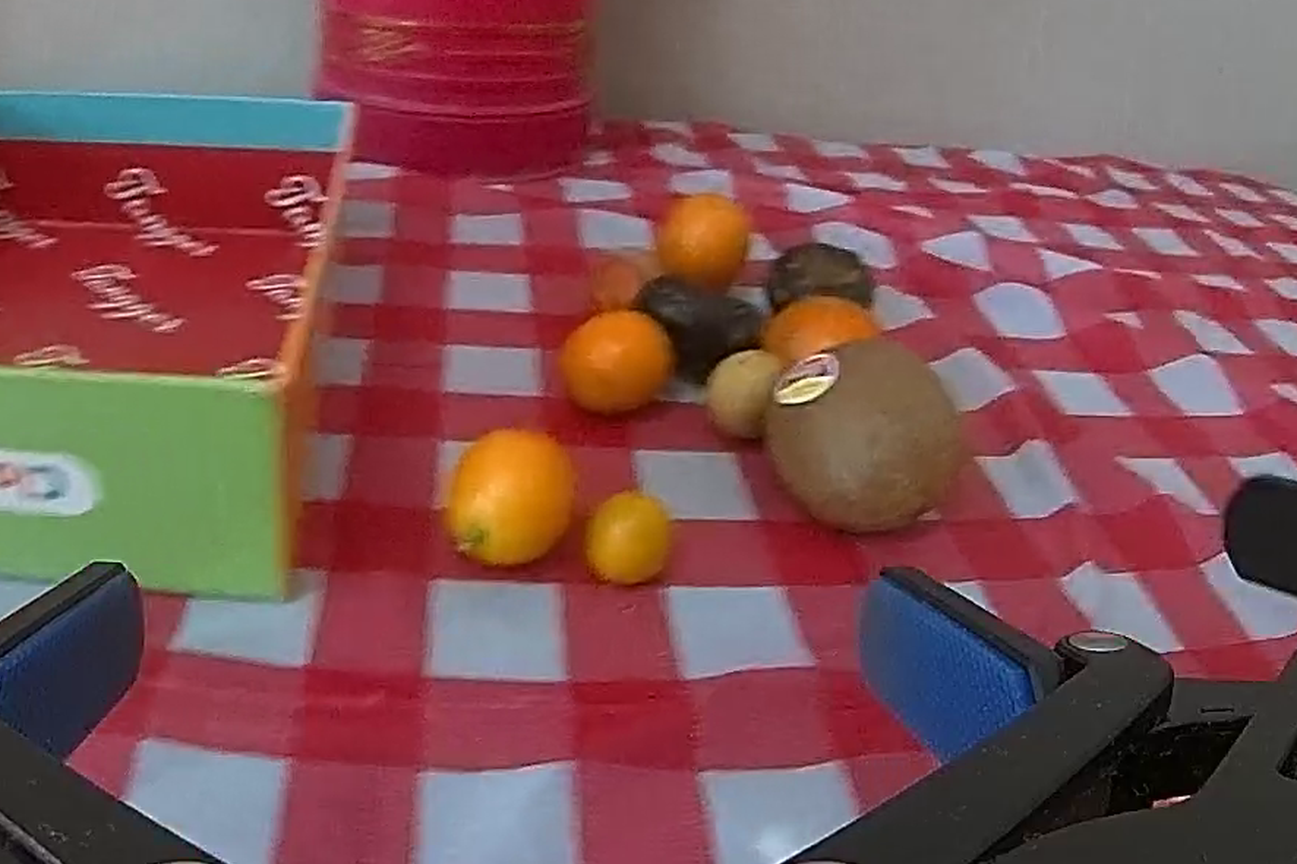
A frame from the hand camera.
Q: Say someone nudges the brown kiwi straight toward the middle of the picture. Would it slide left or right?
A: left
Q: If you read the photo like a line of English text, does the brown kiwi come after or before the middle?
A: after
